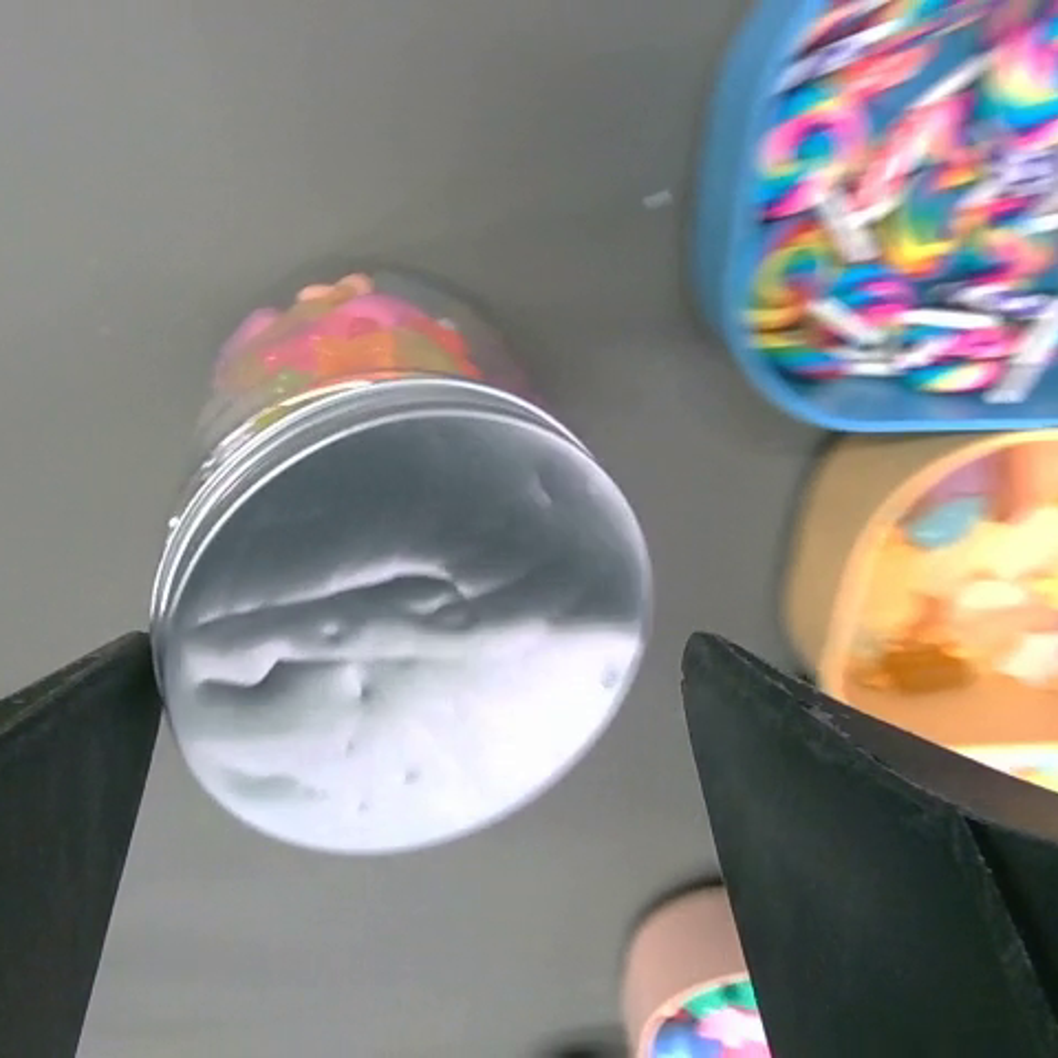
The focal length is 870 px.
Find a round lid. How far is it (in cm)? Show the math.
Position in the image: (397, 640)
Edge pixels: (182, 744), (633, 518)
Apparent size = sqrt((633 - 182)^2 + (744 - 518)^2) = 504 px
Actual size ≈ 8.1 cm
Depth = focal length * actual size / apparent size = 870 * 8.1 / 504 = 14.0 cm
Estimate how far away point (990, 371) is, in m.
0.20
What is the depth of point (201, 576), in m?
0.13
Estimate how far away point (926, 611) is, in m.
0.26
